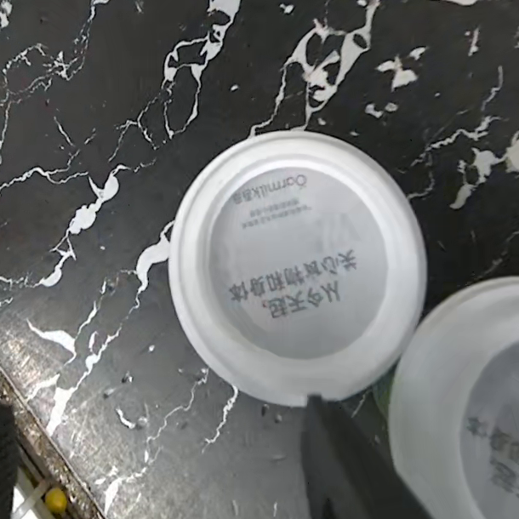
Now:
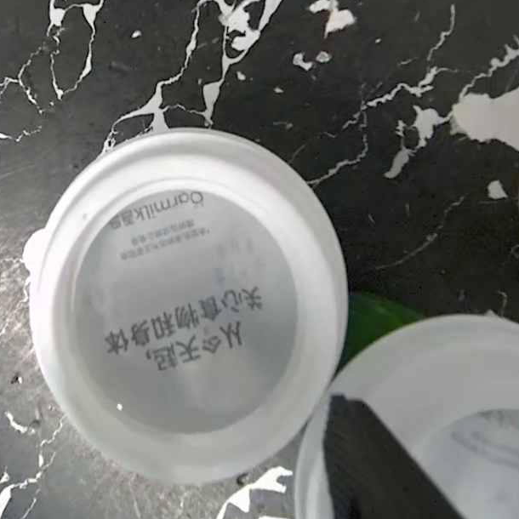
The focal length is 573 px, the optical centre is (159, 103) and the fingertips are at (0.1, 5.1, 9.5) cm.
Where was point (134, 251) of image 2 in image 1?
[251, 221]
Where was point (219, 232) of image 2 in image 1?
[319, 209]
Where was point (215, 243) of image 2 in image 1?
[315, 218]
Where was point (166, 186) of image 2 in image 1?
[279, 165]
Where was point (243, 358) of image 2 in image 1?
[340, 309]
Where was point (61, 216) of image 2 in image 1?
[196, 191]
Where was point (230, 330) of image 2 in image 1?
[330, 288]
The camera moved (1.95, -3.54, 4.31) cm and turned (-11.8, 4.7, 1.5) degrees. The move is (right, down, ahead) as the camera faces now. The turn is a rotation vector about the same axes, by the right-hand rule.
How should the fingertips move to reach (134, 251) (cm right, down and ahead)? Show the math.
In image 1: (251, 221)
Lens distortion: small
Without the rotation = (251, 221) rotated by (11.8, -4.7, -1.5) degrees = (203, 99)
Disparity in y = 99 − 251 = -152 px
Pixels from centre = 99 − 103 = -4 px
Depth = (focal length × move down − pixels from centre × move ahead) ÷ disparity = (573 × (-3.54) − (-4) × 4.31) ÷ (-152) = (-2028.42 − (-17.24)) ÷ (-152) = -2011.18 ÷ (-152) = 13.2 cm
Right of the camera ≈ -0.6 cm
Down from the camera ≈ 3.2 cm
Offset = (right, down, depth) − fingertips = (-0.6, 3.2, 13.2) − (0.1, 5.1, 9.5) = (-0.7, -1.9, 3.7) cm
Would closing now pinch that exact spot? no
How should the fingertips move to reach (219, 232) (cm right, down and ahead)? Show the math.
In image 1: (319, 209)
Lens distortion: small
Without the rotation = (319, 209) rotated by (11.8, -4.7, -1.5) degrees = (268, 85)
Disparity in y = 85 − 232 = -147 px
Pixels from centre = 85 − 103 = -18 px
Depth = (focal length × move down − pixels from centre × move ahead) ÷ disparity = (573 × (-3.54) − (-18) × 4.31) ÷ (-147) = (-2028.42 − (-77.58)) ÷ (-147) = -1950.84 ÷ (-147) = 13.3 cm
Right of the camera ≈ 1.4 cm
Down from the camera ≈ 2.8 cm
Offset = (right, down, depth) − fingertips = (1.4, 2.8, 13.3) − (0.1, 5.1, 9.5) = (1.3, -2.3, 3.8) cm
Would closing now pinch that exact spot? no
